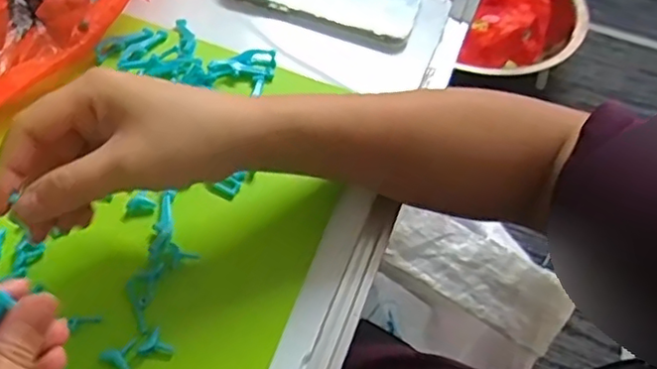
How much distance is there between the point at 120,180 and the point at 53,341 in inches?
3.10

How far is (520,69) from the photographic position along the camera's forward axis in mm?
1018

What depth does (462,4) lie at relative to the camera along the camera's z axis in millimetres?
542

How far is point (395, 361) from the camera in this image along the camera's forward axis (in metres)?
0.51

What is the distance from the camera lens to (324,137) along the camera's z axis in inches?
13.86

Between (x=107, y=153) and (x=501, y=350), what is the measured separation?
415 mm

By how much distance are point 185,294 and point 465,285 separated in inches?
10.93

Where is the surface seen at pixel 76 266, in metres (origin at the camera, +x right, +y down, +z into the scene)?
(-0.152, 0.049, 0.367)

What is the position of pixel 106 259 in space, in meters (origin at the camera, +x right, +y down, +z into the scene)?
(-0.136, 0.046, 0.374)

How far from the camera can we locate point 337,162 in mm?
374

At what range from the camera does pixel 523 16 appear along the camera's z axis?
3.501 ft

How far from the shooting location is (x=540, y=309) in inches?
22.70

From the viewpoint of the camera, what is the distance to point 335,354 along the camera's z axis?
39.2 cm

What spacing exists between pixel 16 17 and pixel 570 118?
1.318 ft

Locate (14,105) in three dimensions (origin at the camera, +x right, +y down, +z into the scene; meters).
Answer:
(-0.220, -0.054, 0.410)

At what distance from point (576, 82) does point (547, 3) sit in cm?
15.6

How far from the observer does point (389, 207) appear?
41.5cm
